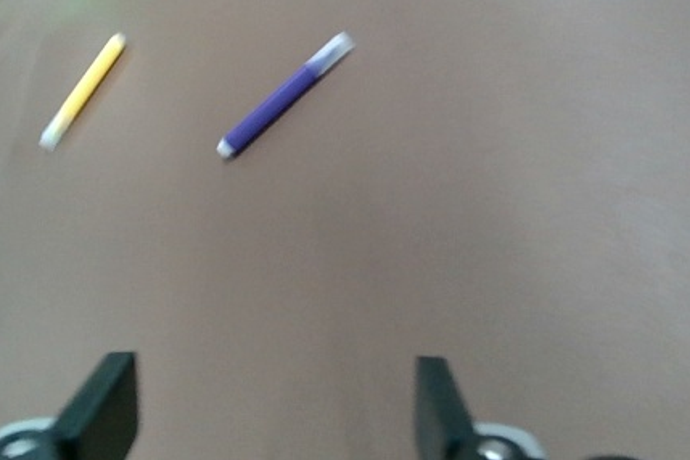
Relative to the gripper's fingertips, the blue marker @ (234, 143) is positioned 0.054 m left, 0.031 m up and 0.323 m forward.
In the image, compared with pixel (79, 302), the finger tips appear lower.
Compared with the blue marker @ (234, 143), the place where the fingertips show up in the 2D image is lower.
